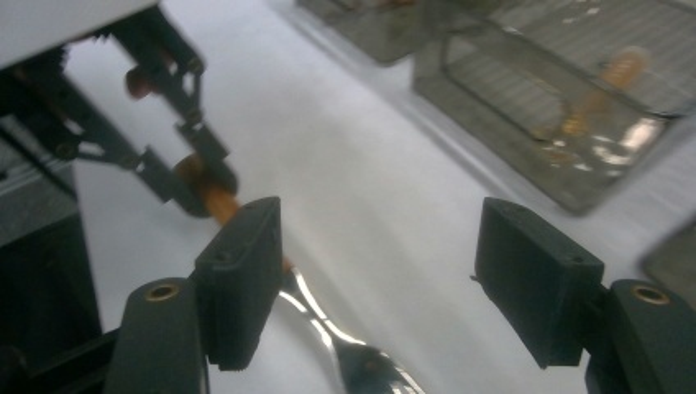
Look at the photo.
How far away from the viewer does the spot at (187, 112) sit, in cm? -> 16.8 cm.
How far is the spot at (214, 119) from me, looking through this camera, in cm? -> 26.7 cm.
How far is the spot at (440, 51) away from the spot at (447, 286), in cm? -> 14.2 cm.
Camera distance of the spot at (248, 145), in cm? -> 25.0 cm.
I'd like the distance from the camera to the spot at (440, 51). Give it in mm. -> 221 mm.
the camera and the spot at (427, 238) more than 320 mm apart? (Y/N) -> N.
